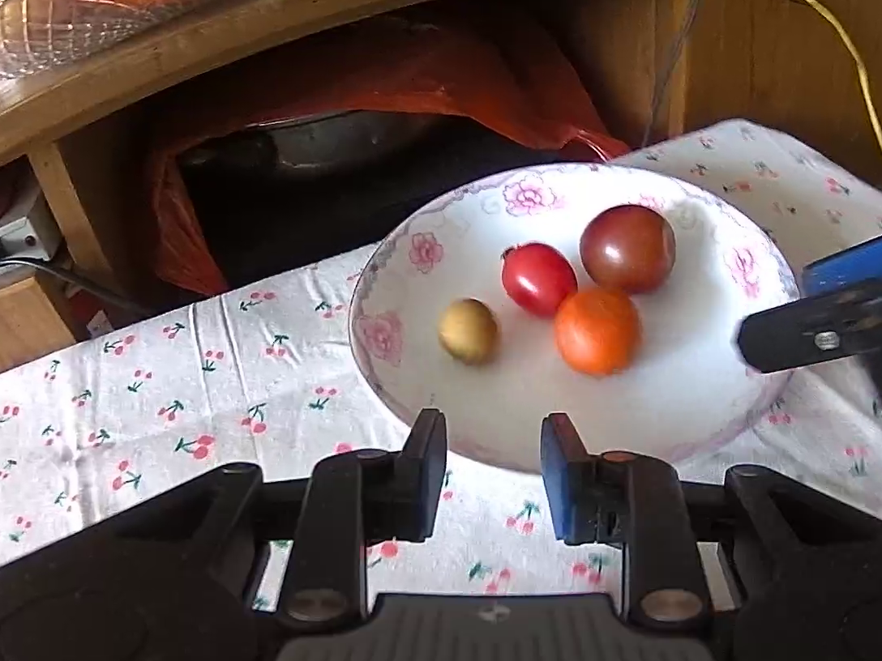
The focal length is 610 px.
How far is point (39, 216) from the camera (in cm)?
28.2
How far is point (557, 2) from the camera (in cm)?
53.7
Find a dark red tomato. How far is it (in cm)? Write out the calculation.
Pixel: (626, 248)
Opposite edges: (580, 253), (674, 246)
Span in pixels = √((674 − 580)² + (253 − 246)²) = 94 px
True span ≈ 4.2 cm
Depth = focal length × true span / span in pixels = 610 × 4.2 / 94 = 27.3 cm
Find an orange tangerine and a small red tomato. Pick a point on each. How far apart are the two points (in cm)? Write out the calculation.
Orange tangerine: at (596, 331), depth ≈ 22.9 cm
Small red tomato: at (539, 278), depth ≈ 25.8 cm
Difference in the image plane ≈ 2.8 cm
Depth difference = 25.8 − 22.9 = 2.9 cm
Straight-line distance = √(difference in the image plane² + depth difference²) = √(2.8² + 2.9²) = 4.0 cm
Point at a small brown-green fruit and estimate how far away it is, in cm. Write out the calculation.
Pixel: (468, 328)
Opposite edges: (468, 299), (468, 365)
Span in pixels = 365 − 299 = 66 px
True span ≈ 2.7 cm
Depth = focal length × true span / span in pixels = 610 × 2.7 / 66 = 25.0 cm
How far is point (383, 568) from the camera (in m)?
0.189
